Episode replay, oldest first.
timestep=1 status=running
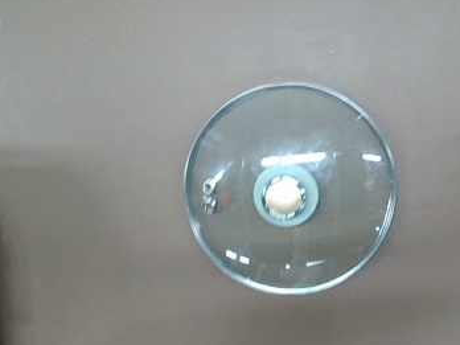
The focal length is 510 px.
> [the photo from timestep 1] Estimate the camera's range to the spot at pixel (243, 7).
57.6 centimeters
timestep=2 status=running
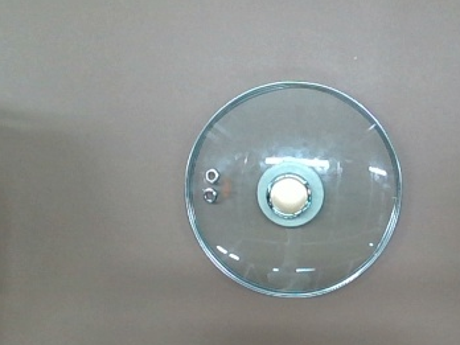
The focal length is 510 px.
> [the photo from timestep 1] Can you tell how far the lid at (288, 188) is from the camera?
54.1 centimeters
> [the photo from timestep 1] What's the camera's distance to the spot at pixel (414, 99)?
54.7 centimeters
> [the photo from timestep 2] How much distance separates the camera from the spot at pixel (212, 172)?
57.9 centimeters
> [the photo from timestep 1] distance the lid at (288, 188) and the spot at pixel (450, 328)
25.1 centimeters
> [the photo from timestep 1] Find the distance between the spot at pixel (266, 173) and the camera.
56.2 centimeters
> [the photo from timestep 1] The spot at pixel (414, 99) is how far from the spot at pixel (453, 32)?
8.2 centimeters
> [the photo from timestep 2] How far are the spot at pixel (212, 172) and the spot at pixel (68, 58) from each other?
20.3 centimeters
